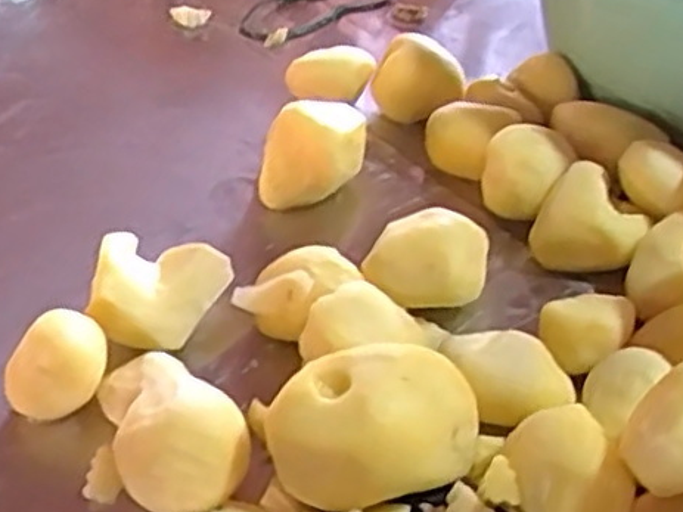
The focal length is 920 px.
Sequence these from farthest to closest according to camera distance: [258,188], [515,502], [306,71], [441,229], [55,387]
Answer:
1. [306,71]
2. [258,188]
3. [441,229]
4. [55,387]
5. [515,502]

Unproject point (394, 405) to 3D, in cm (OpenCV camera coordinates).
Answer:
(2.5, 7.1, 43.3)

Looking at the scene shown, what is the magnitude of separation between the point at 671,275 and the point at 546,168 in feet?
0.373

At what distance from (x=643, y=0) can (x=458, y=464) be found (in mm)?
325

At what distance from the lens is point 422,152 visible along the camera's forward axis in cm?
66.8

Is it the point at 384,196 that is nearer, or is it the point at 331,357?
the point at 331,357

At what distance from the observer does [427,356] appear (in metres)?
0.460

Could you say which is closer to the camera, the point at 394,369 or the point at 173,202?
the point at 394,369

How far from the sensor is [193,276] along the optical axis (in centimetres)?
55.1

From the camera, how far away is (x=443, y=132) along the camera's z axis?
656 millimetres

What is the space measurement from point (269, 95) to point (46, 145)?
6.70 inches

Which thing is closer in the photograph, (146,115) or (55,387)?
(55,387)

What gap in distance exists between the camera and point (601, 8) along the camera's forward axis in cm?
62.0

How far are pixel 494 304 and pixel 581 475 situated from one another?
174 mm

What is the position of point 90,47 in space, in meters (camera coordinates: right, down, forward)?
(-0.212, -0.177, 0.808)

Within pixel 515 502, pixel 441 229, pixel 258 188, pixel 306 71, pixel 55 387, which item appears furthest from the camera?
pixel 306 71

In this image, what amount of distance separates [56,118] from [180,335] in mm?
270

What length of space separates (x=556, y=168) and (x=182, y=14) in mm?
391

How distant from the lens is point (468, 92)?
2.257ft

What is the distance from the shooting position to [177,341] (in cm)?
52.8

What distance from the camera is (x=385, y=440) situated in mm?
424

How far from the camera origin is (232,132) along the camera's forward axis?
27.60 inches

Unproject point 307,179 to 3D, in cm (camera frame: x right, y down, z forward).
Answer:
(-2.2, -5.0, 60.2)
